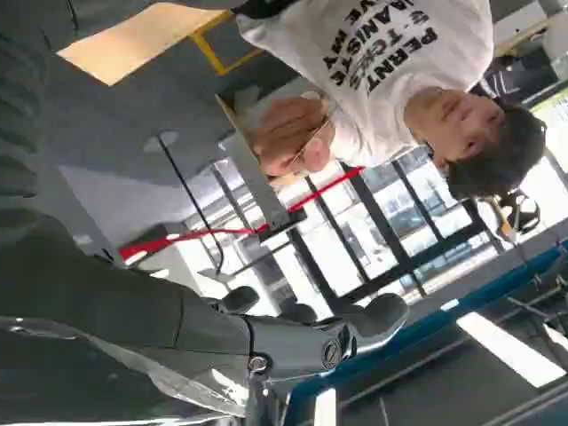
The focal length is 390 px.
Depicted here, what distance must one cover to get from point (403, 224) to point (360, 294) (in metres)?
1.05

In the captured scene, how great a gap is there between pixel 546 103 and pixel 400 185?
190.2cm

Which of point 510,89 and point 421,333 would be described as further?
point 421,333

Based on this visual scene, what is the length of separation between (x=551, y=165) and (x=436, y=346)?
101.65 inches

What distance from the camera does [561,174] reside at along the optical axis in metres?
4.37

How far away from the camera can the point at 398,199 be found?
4.86 meters

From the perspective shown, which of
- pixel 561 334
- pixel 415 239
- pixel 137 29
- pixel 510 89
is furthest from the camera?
pixel 415 239

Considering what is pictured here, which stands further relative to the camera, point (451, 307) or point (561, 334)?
point (451, 307)

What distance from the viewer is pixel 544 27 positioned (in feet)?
7.18

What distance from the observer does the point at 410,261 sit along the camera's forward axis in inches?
188.93

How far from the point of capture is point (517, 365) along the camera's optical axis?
224.0 cm

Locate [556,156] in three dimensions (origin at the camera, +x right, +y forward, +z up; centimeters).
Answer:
(319.2, 437.9, 66.0)

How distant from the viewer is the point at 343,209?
195.77 inches

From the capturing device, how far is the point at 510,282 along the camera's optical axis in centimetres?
347.9

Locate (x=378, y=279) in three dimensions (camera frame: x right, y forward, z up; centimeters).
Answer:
(120.8, 487.0, -84.5)

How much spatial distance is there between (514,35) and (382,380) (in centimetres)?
311.1

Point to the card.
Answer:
[304,151]

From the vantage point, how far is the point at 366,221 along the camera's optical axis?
4.92m
